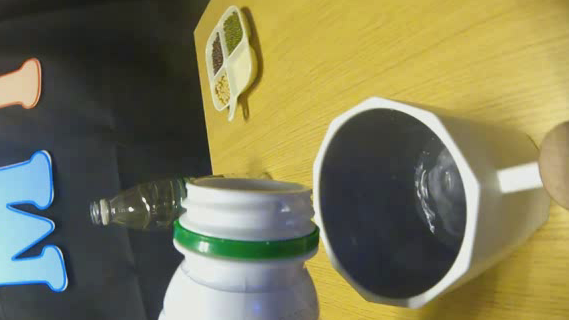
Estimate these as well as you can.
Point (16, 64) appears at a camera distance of 0.571 metres.
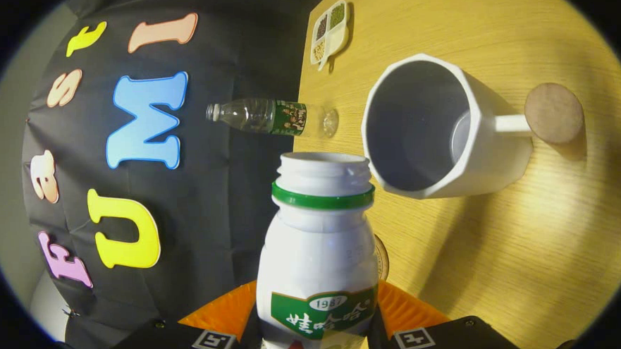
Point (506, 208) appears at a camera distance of 0.136 metres.
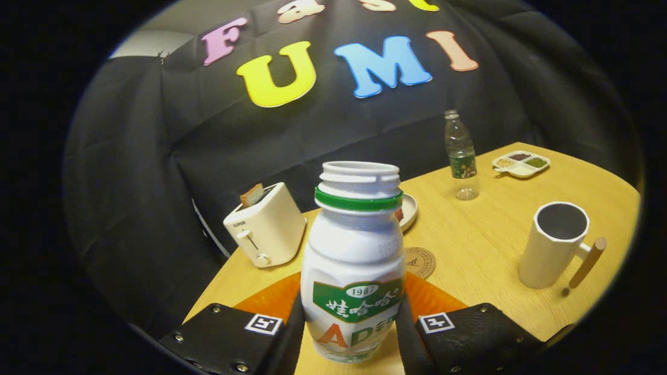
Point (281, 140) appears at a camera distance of 0.675 metres.
